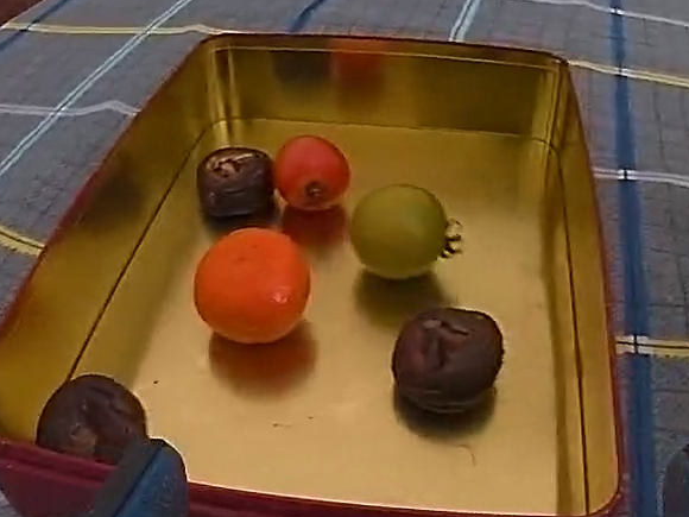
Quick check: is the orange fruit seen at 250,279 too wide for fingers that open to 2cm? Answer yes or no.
Yes.
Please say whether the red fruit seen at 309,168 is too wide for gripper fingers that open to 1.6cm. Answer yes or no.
Yes.
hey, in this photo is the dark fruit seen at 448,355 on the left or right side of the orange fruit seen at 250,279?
Right.
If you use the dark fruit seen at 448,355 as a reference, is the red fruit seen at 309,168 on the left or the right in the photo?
Left.
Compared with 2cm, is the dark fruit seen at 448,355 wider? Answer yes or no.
Yes.
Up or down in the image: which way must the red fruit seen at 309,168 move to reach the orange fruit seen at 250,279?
Down.
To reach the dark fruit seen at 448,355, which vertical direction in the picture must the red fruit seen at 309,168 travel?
Down.
